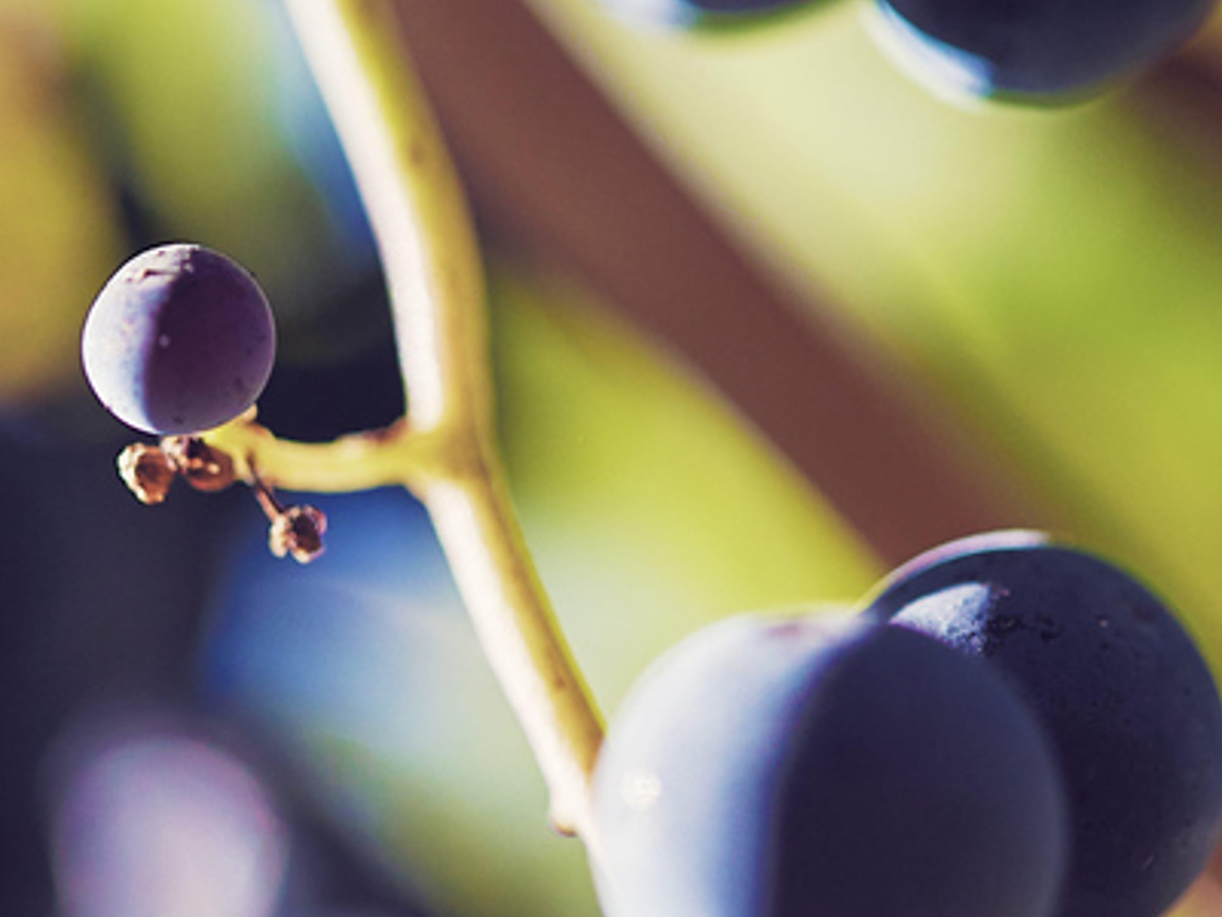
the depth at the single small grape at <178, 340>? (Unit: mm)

67 mm

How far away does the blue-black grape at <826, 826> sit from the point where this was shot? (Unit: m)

0.063 m

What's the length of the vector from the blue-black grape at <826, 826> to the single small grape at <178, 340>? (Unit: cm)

2.2 cm

